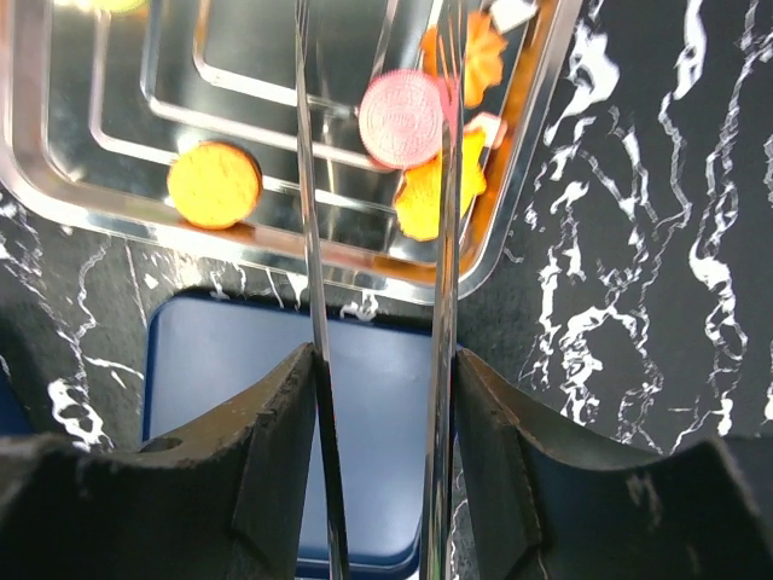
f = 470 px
Prompt: Is the pixel column number of the orange cookie at x=215, y=184 higher than that of the image's centre column?
Response: no

Prompt: If someone named the wrong side of the pink cookie at x=400, y=117 for the orange cookie at x=215, y=184 from the camera's view, which side would a correction say: right or left?
Response: left

